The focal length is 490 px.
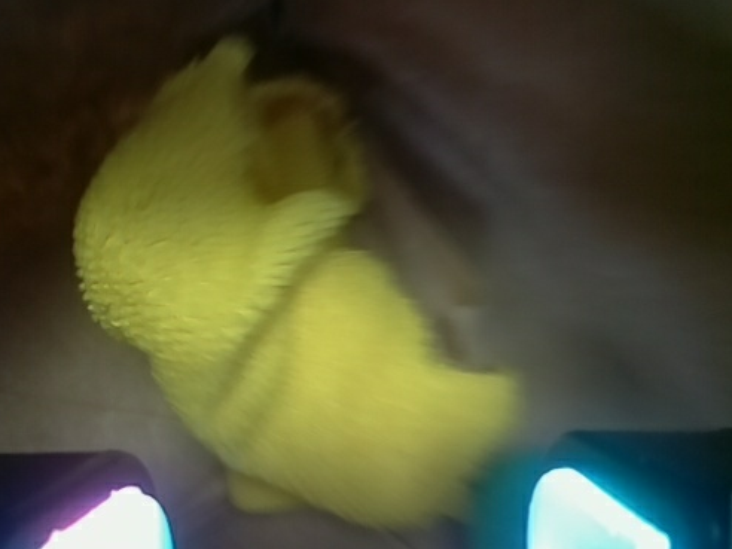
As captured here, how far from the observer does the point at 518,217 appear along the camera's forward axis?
0.121 metres

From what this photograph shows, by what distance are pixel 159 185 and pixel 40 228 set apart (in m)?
0.066

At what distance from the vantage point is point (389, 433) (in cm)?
10.5

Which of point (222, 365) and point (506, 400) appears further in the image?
point (506, 400)

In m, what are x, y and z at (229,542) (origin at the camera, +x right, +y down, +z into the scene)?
(-0.035, 0.070, 0.120)

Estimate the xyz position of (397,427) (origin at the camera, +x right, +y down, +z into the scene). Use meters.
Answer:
(0.007, 0.033, 0.105)

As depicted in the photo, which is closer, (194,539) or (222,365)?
(222,365)

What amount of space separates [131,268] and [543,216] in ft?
0.298

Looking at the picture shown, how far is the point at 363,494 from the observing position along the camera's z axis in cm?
10.4

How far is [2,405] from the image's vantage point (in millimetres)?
120

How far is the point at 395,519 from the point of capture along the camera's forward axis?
10.8 cm

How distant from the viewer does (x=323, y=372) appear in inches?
3.95

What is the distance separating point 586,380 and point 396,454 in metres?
0.054

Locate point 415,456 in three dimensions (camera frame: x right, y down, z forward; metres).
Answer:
(0.011, 0.040, 0.106)

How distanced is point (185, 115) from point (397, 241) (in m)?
0.057

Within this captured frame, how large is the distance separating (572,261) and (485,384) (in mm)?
36

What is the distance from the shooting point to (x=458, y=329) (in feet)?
0.393

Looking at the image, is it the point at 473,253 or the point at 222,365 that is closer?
the point at 222,365

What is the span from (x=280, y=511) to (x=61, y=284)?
3.33 inches

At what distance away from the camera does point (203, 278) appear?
0.082 m

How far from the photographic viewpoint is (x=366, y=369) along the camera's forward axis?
10.5cm
